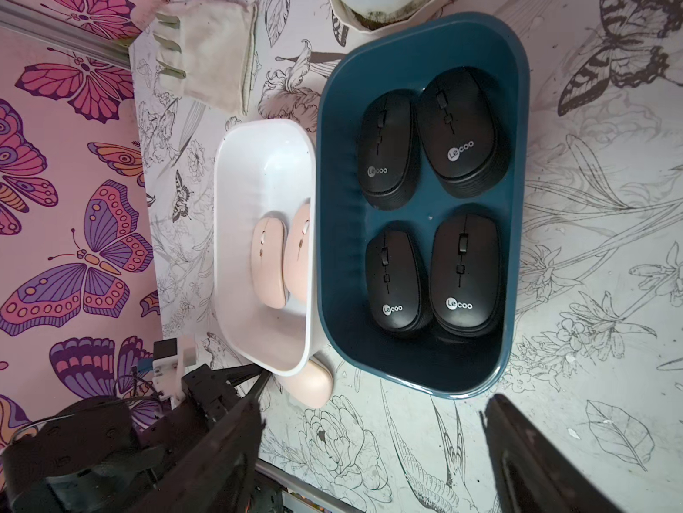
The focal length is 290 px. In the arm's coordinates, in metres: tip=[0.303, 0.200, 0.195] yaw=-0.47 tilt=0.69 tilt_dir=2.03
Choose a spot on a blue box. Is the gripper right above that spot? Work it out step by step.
Blue box: at (450, 366)
Where the gripper would land: (486, 306)
Gap right in the picture ≈ -0.025 m
Gap up in the picture ≈ -0.048 m
Picture right, in the arm's axes = (cos(yaw), sin(yaw)) = (cos(-0.47), sin(-0.47)) = (0.892, -0.453)
Picture up, in the arm's axes = (-sin(yaw), cos(yaw)) = (0.453, 0.892)
Move = gap right · picture right + gap up · picture up = -0.025 · (0.892, -0.453) + (-0.048) · (0.453, 0.892) = (-0.044, -0.031) m
New position = tip + move = (0.303, 0.200) + (-0.044, -0.031) = (0.259, 0.169) m
Distance to move = √((-0.044)² + (-0.031)²) = 0.054 m
Lined up (within 0.02 m)? 0.054 ≥ 0.02, so no
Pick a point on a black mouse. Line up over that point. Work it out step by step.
Black mouse: at (462, 136)
Where the gripper would land: (486, 306)
Gap right in the picture ≈ -0.021 m
Gap up in the picture ≈ 0.121 m
Picture right, in the arm's axes = (cos(yaw), sin(yaw)) = (cos(-0.47), sin(-0.47)) = (0.892, -0.453)
Picture up, in the arm's axes = (-sin(yaw), cos(yaw)) = (0.453, 0.892)
Move = gap right · picture right + gap up · picture up = -0.021 · (0.892, -0.453) + 0.121 · (0.453, 0.892) = (0.036, 0.117) m
New position = tip + move = (0.303, 0.200) + (0.036, 0.117) = (0.339, 0.317) m
Distance to move = √(0.036² + 0.117²) = 0.122 m
Already lined up (within 0.02 m)? 0.122 ≥ 0.02, so no
